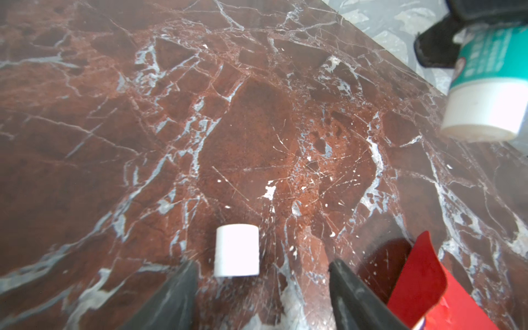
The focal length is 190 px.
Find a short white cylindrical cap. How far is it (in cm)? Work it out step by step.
Position in the image: (236, 251)
Edge pixels: (215, 250), (259, 250)
Size in pixels = 259 - 215 = 44 px
True size ~ 2.3 cm
Depth = focal length * true size / size in pixels = 190 * 2.3 / 44 = 9.9 cm
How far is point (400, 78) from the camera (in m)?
0.321
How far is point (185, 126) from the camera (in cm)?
14.4
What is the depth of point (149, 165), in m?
0.122
